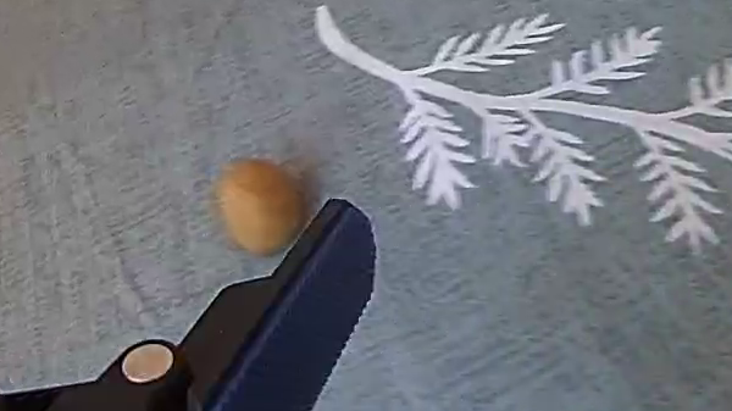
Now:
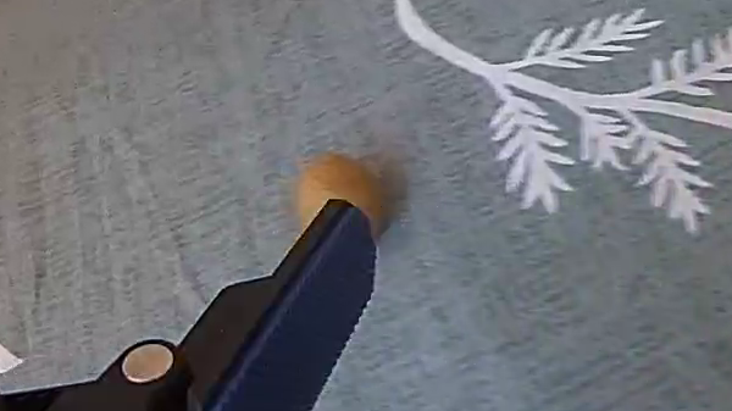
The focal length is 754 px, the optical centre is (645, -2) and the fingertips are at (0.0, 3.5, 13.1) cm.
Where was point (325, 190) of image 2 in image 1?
[248, 194]
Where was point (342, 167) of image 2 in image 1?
[263, 172]
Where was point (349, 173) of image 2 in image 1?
[270, 178]
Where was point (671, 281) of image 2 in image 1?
[564, 270]
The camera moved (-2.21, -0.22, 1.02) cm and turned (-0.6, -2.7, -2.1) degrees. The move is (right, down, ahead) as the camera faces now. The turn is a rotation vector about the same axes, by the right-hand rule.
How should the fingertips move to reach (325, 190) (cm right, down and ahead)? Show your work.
Match in image 1: (248, 194)
Lens distortion: too large to triangulate
Depth ≈ 18.4 cm
Right of the camera ≈ -8.6 cm
Down from the camera ≈ 5.1 cm
From the fingertips = (right, down, depth) − fingertips = (-8.6, 5.1, 18.4) − (0.0, 3.5, 13.1) = (-8.6, 1.6, 5.3) cm
Would the fingertips close on that exact spot? no
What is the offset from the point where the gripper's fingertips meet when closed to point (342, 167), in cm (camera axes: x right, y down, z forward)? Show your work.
Match in image 1: (263, 172)
Lens distortion: too large to triangulate
Depth ≈ 19.0 cm
Right of the camera ≈ -8.3 cm
Down from the camera ≈ 4.6 cm
From the fingertips = (right, down, depth) − fingertips = (-8.3, 4.6, 19.0) − (0.0, 3.5, 13.1) = (-8.3, 1.1, 5.9) cm
Would the fingertips close on that exact spot? no
